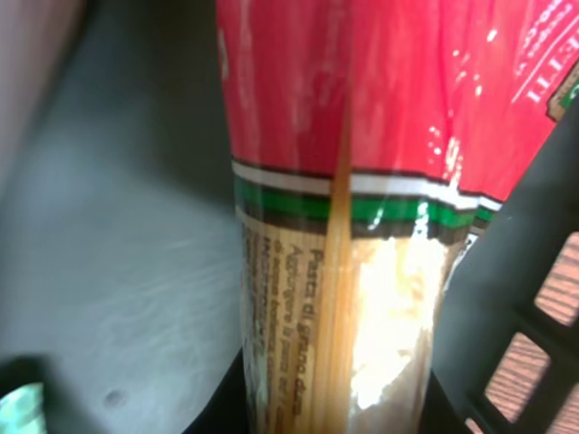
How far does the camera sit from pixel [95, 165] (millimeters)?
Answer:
112
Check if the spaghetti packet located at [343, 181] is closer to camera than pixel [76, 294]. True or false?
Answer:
true
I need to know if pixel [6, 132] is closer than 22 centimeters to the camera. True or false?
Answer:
true
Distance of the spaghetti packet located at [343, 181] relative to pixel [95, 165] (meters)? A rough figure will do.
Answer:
0.08
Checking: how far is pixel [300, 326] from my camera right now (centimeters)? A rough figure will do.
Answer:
6
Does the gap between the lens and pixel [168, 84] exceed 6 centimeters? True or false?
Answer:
true
